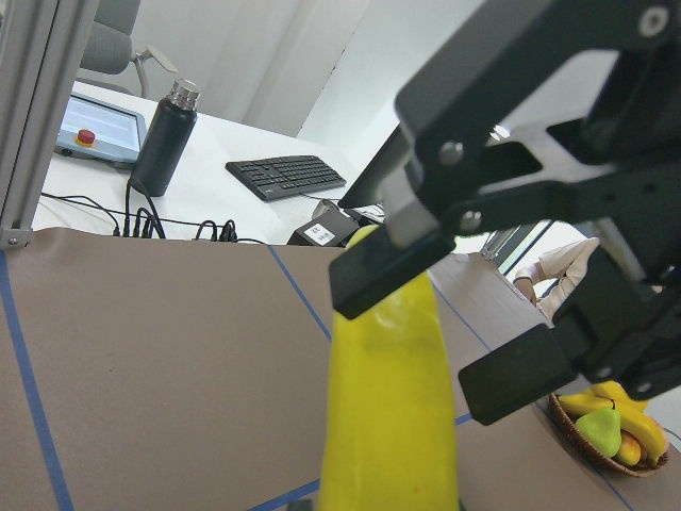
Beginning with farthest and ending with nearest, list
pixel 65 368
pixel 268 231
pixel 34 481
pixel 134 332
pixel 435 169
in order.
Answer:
pixel 268 231 > pixel 134 332 > pixel 65 368 > pixel 34 481 > pixel 435 169

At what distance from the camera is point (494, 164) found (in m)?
0.181

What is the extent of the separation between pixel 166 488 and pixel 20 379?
16.6cm

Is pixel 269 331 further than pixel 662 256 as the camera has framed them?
Yes

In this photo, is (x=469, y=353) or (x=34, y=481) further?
(x=469, y=353)

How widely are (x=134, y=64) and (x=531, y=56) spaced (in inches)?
93.86

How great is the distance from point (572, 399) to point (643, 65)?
905mm

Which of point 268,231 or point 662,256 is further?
point 268,231

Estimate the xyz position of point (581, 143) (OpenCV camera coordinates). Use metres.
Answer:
(0.085, -0.040, 0.174)

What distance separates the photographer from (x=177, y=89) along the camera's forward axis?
88.0 centimetres

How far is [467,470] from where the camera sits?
2.226 feet

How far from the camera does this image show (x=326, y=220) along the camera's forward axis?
1.143m

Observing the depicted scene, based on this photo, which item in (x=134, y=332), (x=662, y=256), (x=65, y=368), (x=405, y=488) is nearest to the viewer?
(x=662, y=256)

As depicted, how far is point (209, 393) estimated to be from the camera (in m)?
0.548

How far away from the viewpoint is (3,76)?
438mm

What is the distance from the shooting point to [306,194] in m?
1.365

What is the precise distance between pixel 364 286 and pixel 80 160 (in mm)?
905

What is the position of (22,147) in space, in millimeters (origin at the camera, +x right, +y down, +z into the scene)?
(-316, -110, 489)

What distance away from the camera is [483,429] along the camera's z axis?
771 millimetres

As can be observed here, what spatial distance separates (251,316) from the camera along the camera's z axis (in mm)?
685

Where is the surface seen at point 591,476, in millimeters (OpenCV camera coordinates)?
(421, 368, 827)

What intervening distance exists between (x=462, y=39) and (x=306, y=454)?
49.8 cm

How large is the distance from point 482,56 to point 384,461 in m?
0.172
